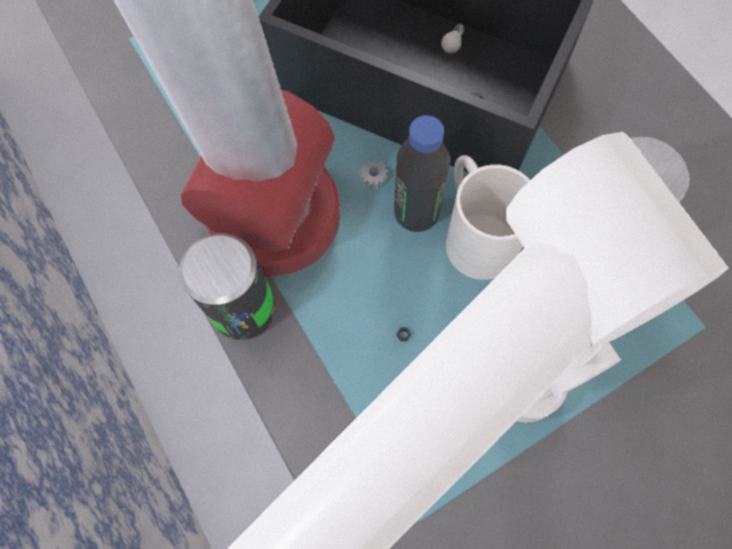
### What distance is the bottle located at column 421, row 175 from the camera at? Report lengths in inches.
23.4in

### Estimate the camera's range to the can located at column 228, row 285. Report lengths in inches.
21.8in

### What's the depth to the gear located at column 374, row 180? Report lengths in inches.
28.1in

### I'm wondering how far the can located at column 228, row 285 is from the gear located at column 374, row 180. Report lengths in inches.
9.1in

### How far does the mug located at column 485, row 215 lie from the point of view of this shot? Report lengths in inches.
27.7in

### Is pixel column 386, row 219 at a shallower depth than pixel column 238, row 264?
No

### How far is the bottle located at column 421, row 175 away from the mug located at column 485, row 215? Report lengths in inches.
5.4in

